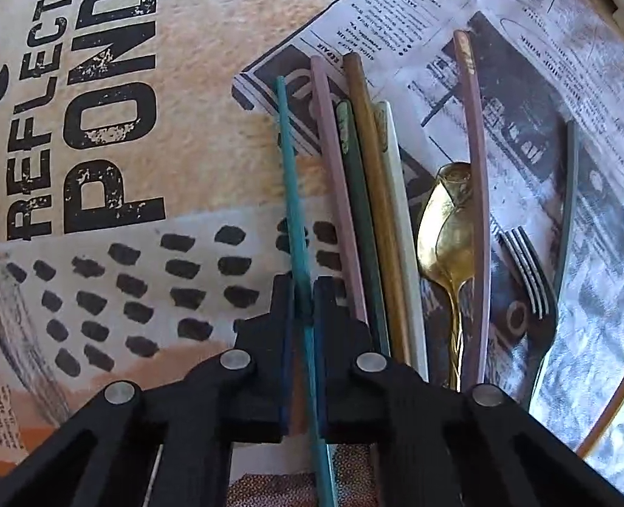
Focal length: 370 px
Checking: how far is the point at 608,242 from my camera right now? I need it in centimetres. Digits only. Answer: 16.8
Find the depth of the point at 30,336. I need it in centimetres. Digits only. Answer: 11.0
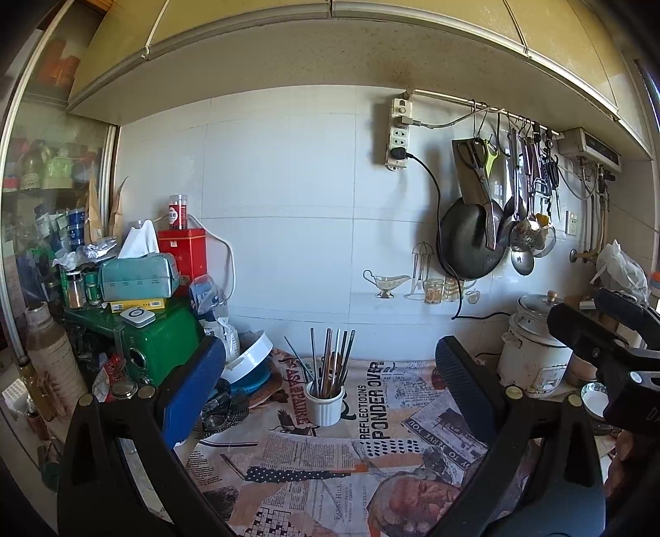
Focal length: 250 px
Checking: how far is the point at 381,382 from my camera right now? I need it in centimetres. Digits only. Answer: 69.5
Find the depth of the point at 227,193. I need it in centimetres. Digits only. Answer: 65.8
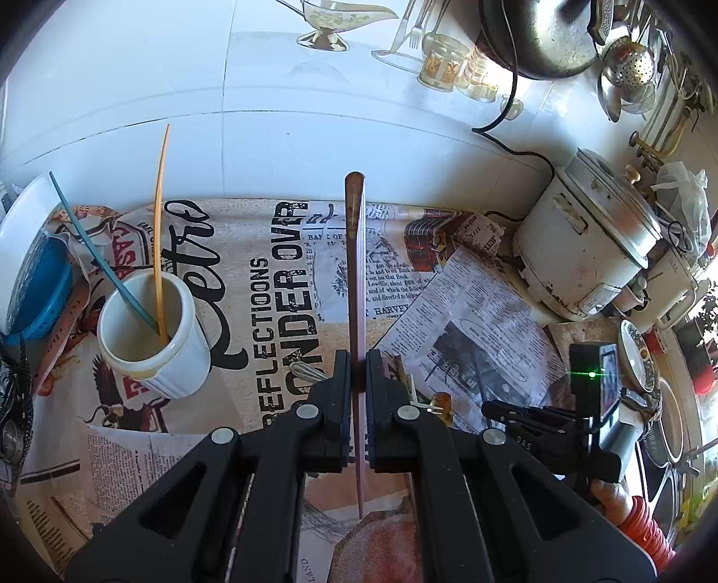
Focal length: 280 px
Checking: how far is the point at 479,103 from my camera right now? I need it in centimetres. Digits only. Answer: 29.3
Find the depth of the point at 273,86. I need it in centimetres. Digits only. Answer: 22.6
